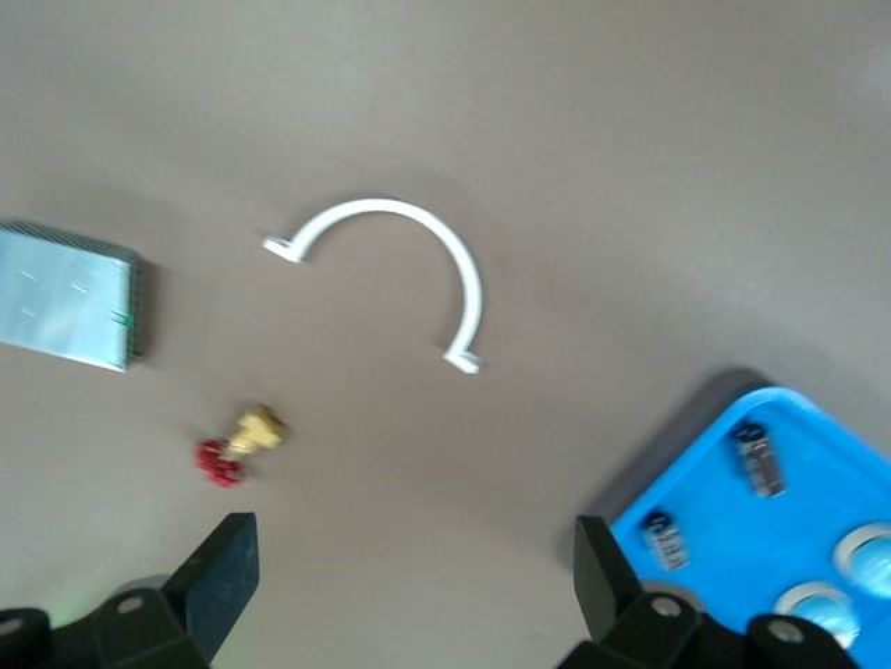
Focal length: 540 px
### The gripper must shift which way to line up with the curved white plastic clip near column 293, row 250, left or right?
Left

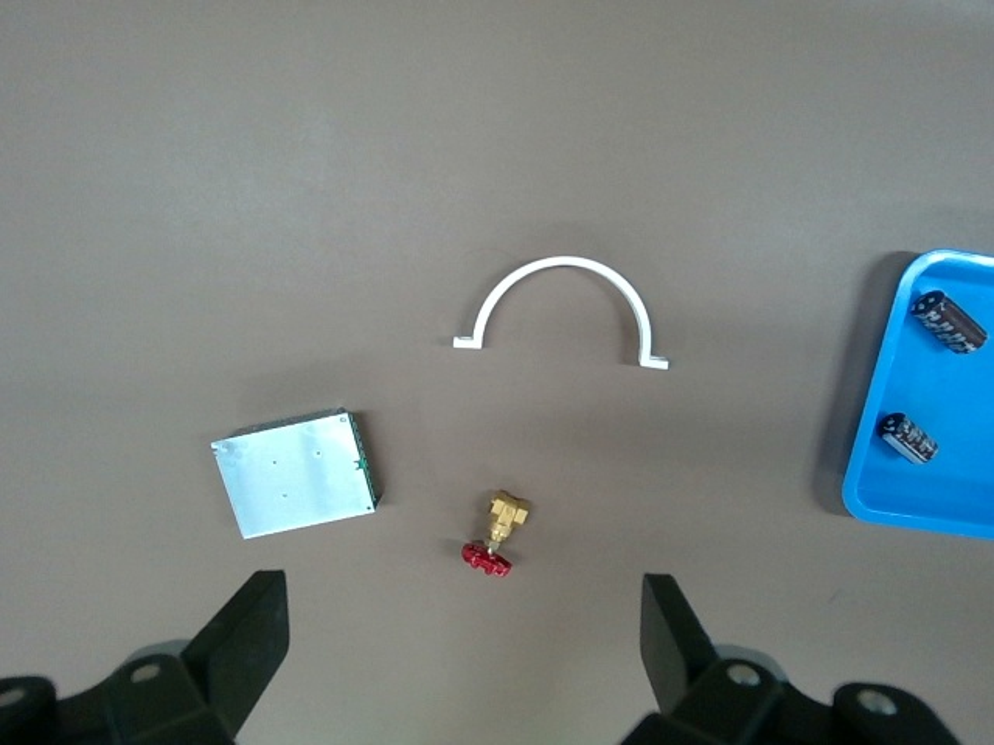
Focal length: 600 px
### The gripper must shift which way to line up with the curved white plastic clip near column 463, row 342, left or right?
Left

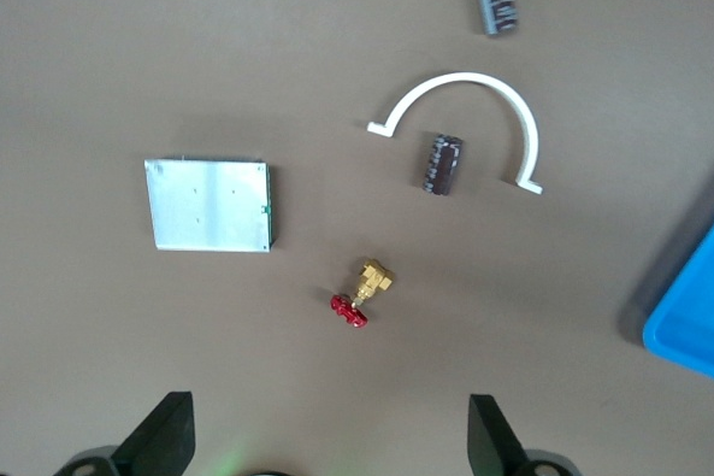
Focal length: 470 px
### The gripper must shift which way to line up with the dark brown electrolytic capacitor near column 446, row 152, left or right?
Right

